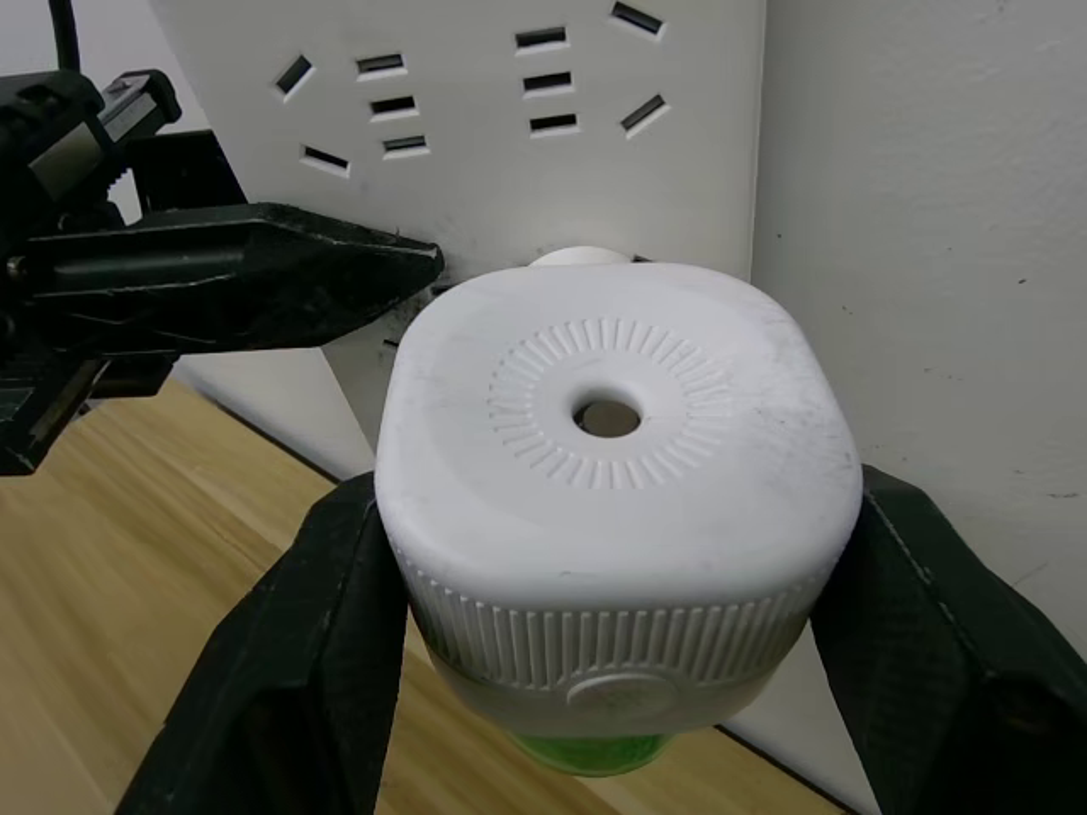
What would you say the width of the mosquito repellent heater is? Approximately 5 cm
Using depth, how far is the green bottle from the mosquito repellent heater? Approximately 5 cm
